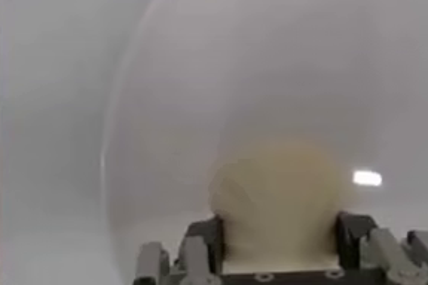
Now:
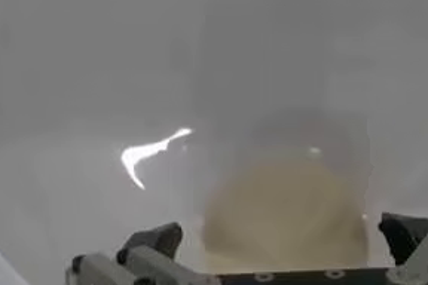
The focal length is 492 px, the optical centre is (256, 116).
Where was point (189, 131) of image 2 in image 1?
hidden
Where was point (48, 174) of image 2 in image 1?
out of view
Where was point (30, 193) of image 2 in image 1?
out of view
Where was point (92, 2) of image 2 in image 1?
[245, 142]
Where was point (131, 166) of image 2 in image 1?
out of view
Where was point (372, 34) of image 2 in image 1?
out of view
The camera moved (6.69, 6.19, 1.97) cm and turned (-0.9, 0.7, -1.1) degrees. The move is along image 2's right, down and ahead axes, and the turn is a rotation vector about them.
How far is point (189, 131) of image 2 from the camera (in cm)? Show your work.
In image 1: hidden, so can't triangulate
Depth: about 23.8 cm
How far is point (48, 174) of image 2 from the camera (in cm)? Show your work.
In image 1: out of view, so can't triangulate
Depth: about 23.1 cm
